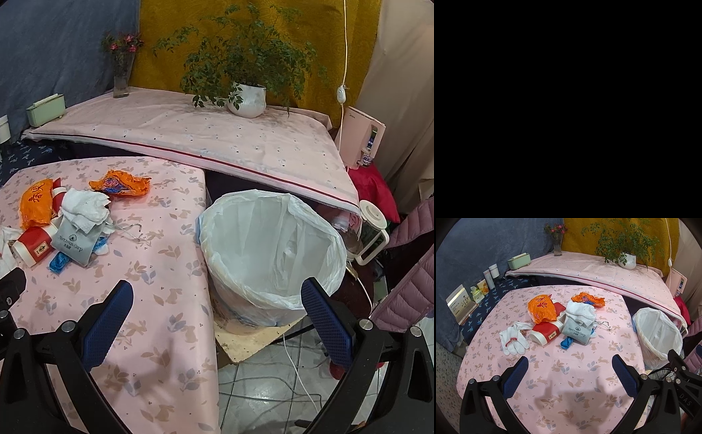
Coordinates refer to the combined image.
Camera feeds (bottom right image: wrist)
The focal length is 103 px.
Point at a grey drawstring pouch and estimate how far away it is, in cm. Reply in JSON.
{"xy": [577, 331], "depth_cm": 27.5}
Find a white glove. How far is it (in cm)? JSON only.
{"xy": [514, 340], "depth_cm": 27.8}
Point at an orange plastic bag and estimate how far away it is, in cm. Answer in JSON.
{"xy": [542, 308], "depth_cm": 29.8}
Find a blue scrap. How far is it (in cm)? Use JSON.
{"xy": [567, 342], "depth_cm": 27.2}
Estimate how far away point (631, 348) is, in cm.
25.8
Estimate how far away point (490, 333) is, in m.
0.332
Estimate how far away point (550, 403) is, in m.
0.184
